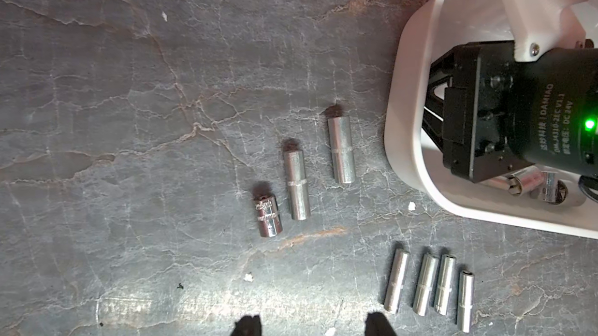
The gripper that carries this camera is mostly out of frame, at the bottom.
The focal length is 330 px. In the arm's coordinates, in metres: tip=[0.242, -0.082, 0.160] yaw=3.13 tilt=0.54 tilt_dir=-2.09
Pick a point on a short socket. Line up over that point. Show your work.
Short socket: at (268, 214)
Spot straight below the gripper: (254, 217)
Gap right in the image ~ 0.009 m
Gap up in the image ~ 0.004 m
Image right, in the arm's axes = (cos(yaw), sin(yaw)) = (cos(3.13), sin(3.13)) = (-1.000, 0.012)
Image up, in the arm's axes = (-sin(yaw), cos(yaw)) = (-0.012, -1.000)
Move = gap right * image right + gap up * image up = 0.009 * (-1.000, 0.012) + 0.004 * (-0.012, -1.000) = (-0.009, -0.004) m
Goal = tip + move = (0.242, -0.082) + (-0.009, -0.004) = (0.233, -0.086) m
Distance to move = sqrt((-0.009)**2 + (-0.004)**2) = 0.010 m
Lined up before the move (within 0.02 m)? 0.010 < 0.02, so yes
